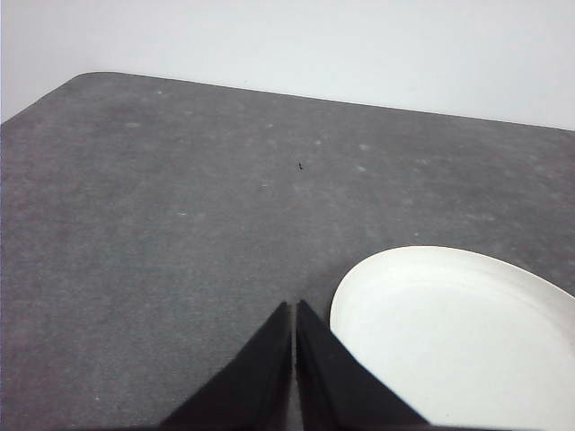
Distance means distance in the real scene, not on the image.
Q1. What's the length of the vector from point (428, 340) to point (419, 203)?
A1. A straight line from point (428, 340) to point (419, 203) would be 19.8 centimeters long.

Q2. Which one's nearer, point (428, 340) or point (322, 78)?
A2. Between point (428, 340) and point (322, 78), the one closer to the camera is point (428, 340).

Q3. How far off is point (67, 331) from whoever took this picture?
A3. The depth of point (67, 331) is 24.7 centimeters.

Q4. Out of point (419, 203) and point (498, 37), which one is the farther away?
A4. Of the two, point (419, 203) and point (498, 37), the farther is point (498, 37).

Q5. Work out how far point (544, 155) is from the camera's viewpoint.
A5. The scene depth at point (544, 155) is 62.5 centimeters.

Q6. What is the depth value of point (138, 289)?
A6. The distance between the lens and point (138, 289) is 28.3 centimeters.

